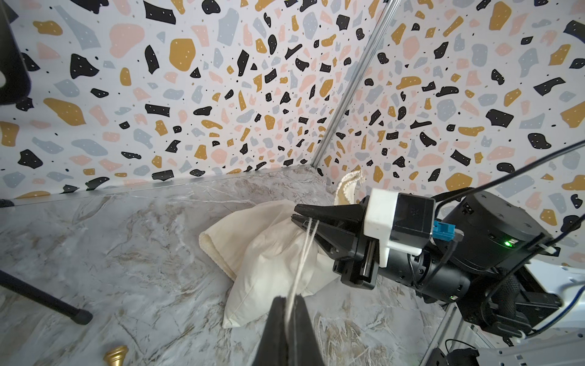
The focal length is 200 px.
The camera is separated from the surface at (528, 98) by 52.2 cm.
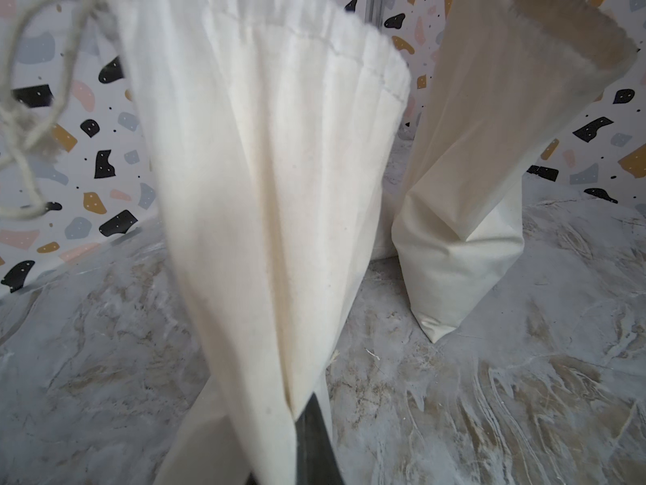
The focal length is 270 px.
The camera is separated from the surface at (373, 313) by 34.8 cm.
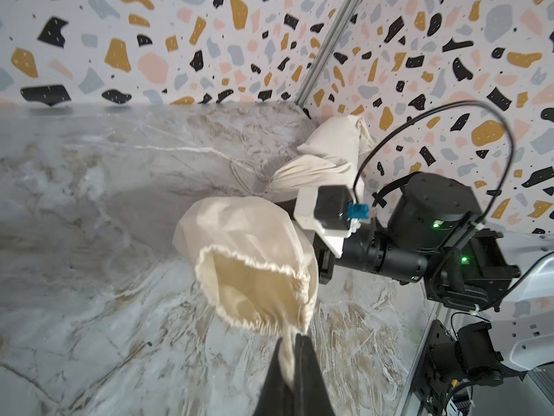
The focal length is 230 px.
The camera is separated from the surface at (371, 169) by 76.8 cm.
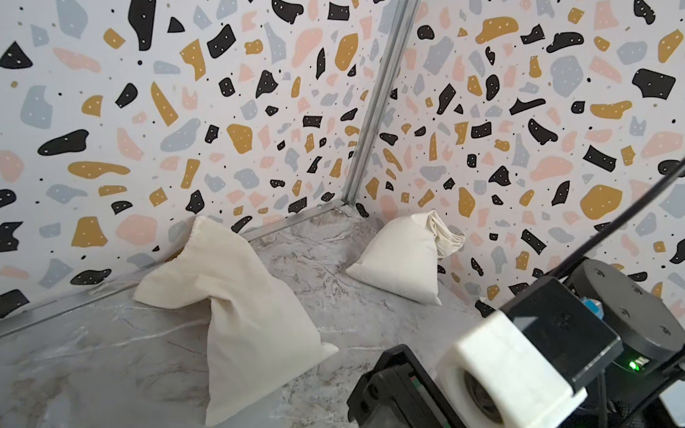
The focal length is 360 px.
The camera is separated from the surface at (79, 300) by 53.3 cm.
